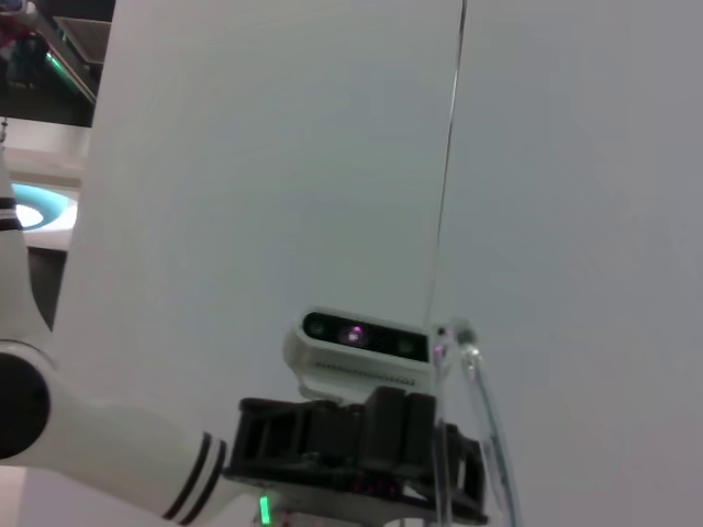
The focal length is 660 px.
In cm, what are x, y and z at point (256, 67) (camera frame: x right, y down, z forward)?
(-11.9, -22.9, 77.5)

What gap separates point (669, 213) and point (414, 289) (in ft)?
0.949

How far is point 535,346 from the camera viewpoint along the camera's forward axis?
2.328ft

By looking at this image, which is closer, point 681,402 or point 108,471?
point 108,471

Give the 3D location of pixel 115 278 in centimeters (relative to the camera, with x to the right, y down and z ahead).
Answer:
(-26.9, 1.5, 74.2)

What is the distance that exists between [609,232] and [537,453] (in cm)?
25.0

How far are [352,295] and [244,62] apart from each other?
302 millimetres

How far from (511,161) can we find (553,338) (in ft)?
0.657

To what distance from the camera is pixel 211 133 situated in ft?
2.510

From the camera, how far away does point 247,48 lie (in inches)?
30.65

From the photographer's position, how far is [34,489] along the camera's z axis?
2.263 ft

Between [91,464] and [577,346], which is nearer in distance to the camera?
[91,464]

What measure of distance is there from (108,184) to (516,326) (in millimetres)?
482

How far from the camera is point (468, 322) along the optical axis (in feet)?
2.357

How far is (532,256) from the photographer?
727 mm

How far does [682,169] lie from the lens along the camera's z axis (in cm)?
73.8

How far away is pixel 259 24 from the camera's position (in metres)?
0.781

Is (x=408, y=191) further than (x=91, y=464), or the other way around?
(x=408, y=191)

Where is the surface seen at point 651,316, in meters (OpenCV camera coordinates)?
(0.311, 0.055, 0.713)

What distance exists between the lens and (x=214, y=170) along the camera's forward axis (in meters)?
0.758

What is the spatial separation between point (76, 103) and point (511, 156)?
251.8 cm
